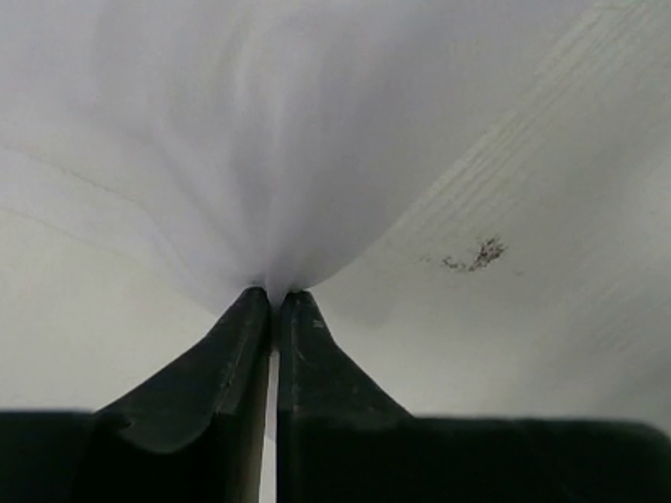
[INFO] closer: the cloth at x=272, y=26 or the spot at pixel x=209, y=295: the cloth at x=272, y=26
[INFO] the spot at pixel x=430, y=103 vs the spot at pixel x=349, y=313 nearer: the spot at pixel x=430, y=103
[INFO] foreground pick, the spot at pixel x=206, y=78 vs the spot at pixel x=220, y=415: the spot at pixel x=220, y=415
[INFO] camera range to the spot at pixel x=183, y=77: 15.0 cm
